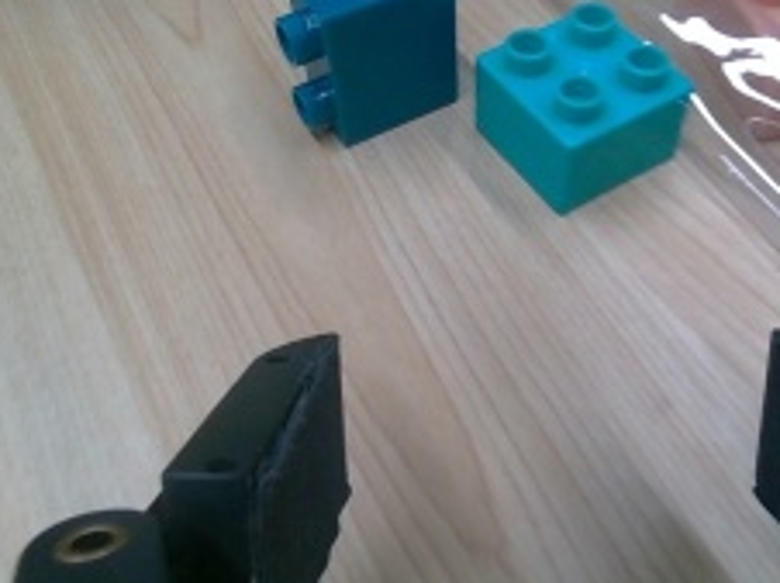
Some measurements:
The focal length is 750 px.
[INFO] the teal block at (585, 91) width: 3.5 centimeters.
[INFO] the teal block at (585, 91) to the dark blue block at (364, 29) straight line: 4.4 centimeters.
